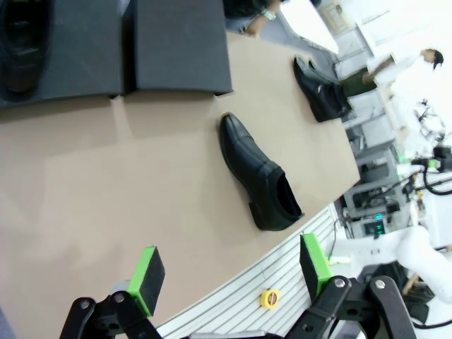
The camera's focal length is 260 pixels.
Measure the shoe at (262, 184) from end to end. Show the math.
Actual size ≈ 26.8 cm
Opposite edges: (228, 113), (284, 228)
Apparent size = √((284 - 228)² + (228 - 113)²) = 128 px
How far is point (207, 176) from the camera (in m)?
0.50
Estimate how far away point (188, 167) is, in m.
0.48
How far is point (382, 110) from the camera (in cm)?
230.7
